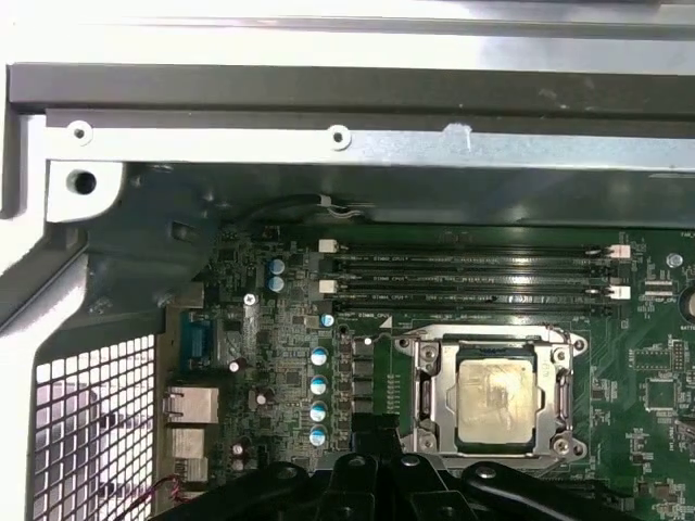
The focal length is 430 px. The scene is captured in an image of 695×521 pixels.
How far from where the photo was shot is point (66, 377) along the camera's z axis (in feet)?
0.433

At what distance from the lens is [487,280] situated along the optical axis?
0.229 metres

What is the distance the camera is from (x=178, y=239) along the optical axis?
14.8cm

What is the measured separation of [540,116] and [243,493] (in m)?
0.102

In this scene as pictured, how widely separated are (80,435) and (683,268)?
290 millimetres

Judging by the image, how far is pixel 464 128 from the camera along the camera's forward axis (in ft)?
0.271

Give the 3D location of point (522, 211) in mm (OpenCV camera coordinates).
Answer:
(79, -24, 192)

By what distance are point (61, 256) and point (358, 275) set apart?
0.495 feet

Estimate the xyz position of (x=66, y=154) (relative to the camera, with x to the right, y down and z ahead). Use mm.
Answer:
(-54, -22, 84)

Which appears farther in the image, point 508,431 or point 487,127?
point 508,431

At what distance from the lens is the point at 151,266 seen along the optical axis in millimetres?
137

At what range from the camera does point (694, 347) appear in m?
0.230

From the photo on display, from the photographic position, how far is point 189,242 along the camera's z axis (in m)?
0.156

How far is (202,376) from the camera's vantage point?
215mm

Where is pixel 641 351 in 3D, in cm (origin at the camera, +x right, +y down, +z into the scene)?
(16.0, 4.6, 23.0)

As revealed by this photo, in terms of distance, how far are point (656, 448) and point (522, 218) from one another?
0.146 m

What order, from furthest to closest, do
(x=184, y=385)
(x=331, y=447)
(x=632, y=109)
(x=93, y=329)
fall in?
(x=331, y=447) > (x=184, y=385) > (x=93, y=329) > (x=632, y=109)

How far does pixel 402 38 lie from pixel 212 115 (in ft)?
0.714

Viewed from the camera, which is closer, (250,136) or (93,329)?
(250,136)

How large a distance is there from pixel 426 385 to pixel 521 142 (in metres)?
0.166

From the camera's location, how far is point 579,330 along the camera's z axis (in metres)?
0.230

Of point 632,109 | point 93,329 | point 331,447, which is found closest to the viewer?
point 632,109

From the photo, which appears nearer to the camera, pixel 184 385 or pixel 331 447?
pixel 184 385
